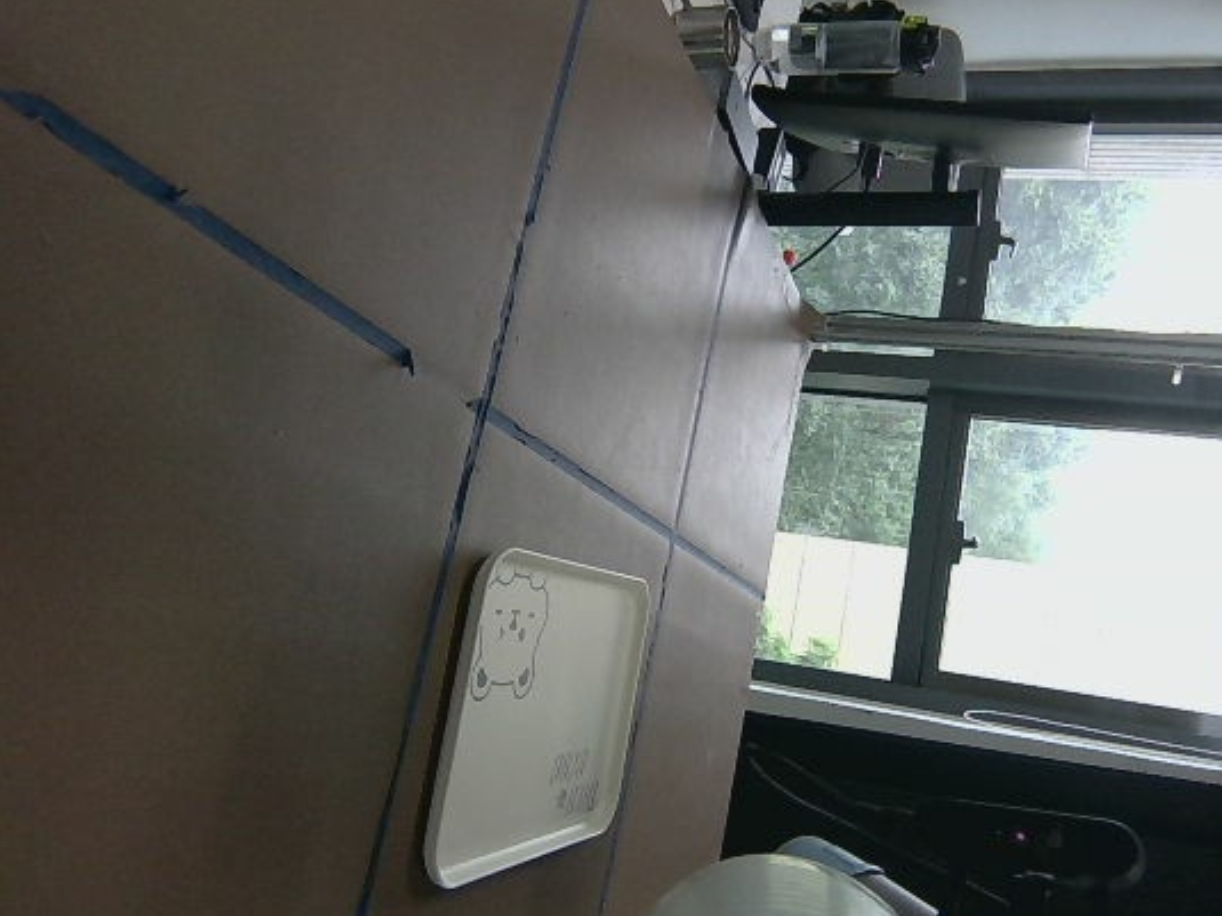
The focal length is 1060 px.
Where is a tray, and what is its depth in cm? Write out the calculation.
Pixel: (533, 761)
Opposite edges: (513, 864), (568, 563)
Apparent size = sqrt((568 - 513)**2 + (864 - 563)**2) = 306 px
Real size ~ 22.3 cm
Depth = focal length * real size / apparent size = 1060 * 22.3 / 306 = 77.2 cm
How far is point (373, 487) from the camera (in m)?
0.58
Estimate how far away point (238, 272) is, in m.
0.47
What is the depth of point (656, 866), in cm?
111.0
